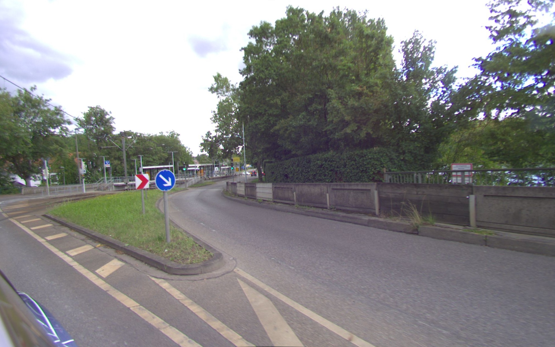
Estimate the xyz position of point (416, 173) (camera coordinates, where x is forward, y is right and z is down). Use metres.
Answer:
(8.87, 4.42, 0.03)

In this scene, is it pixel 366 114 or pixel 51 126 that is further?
pixel 51 126

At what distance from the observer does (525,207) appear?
547 cm

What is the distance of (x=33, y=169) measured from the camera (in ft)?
142

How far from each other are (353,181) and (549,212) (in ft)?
20.8

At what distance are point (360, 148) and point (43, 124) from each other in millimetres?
46589

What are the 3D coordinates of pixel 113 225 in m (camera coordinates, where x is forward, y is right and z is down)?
(8.78, -4.87, 1.58)

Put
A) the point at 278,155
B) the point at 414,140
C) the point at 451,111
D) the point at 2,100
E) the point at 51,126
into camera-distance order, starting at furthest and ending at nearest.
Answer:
the point at 51,126 > the point at 2,100 > the point at 278,155 > the point at 414,140 > the point at 451,111

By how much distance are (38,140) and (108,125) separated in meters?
15.4

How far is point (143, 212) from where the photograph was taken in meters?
11.8

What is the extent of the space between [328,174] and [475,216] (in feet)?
21.8

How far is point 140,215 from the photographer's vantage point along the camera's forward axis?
1040 centimetres

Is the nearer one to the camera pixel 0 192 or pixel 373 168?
pixel 373 168

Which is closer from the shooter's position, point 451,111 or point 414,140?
point 451,111

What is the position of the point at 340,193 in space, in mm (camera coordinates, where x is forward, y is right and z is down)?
(9584, 2226, 674)

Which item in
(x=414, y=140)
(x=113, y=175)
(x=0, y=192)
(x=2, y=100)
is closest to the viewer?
(x=414, y=140)

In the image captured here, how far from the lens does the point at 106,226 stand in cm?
862

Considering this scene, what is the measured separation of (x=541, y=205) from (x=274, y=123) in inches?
461

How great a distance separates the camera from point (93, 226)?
8845 millimetres

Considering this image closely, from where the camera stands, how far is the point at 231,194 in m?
21.7

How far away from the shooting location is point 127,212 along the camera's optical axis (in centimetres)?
1119

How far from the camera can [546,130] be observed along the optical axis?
7.42 meters

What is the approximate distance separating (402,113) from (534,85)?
3.39 metres
